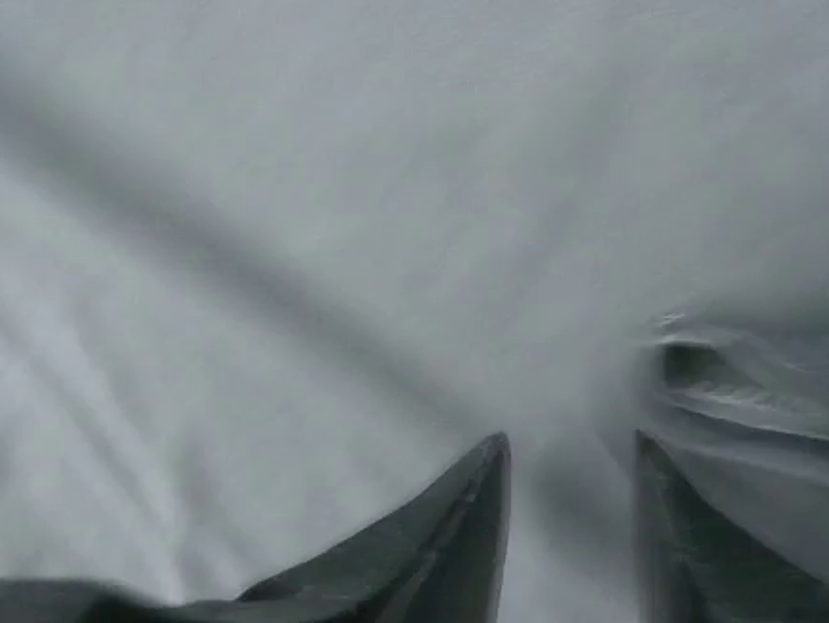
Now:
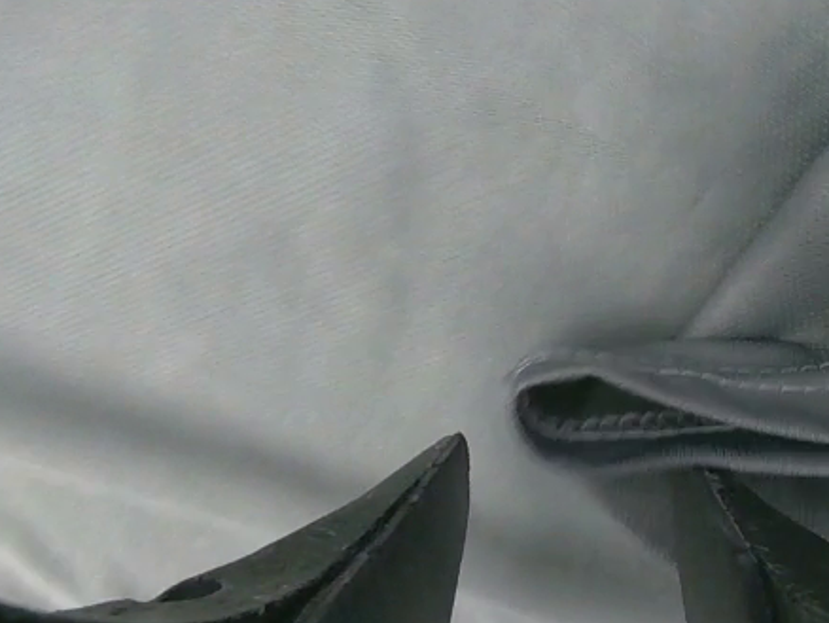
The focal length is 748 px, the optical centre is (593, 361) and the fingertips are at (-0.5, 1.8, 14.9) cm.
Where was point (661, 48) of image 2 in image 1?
out of view
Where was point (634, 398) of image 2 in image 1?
[761, 385]
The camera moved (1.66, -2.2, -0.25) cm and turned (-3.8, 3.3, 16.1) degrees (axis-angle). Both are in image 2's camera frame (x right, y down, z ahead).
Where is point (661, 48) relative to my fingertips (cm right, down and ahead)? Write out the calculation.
Match in image 1: out of view, so can't triangulate
Depth ≈ 13.0 cm
Right of the camera = (x - centre x) × depth / focal length = (661 - 593) × 13.0 / 748 = 1.2 cm
Down from the camera = (y - centre y) × depth / focal length = (48 - 361) × 13.0 / 748 = -5.4 cm
Offset = (right, down, depth) - fingertips = (1.2, -5.4, 13.0) - (-0.5, 1.8, 14.9) = (1.7, -7.2, -1.9) cm
Would the fingertips close on that exact spot? no
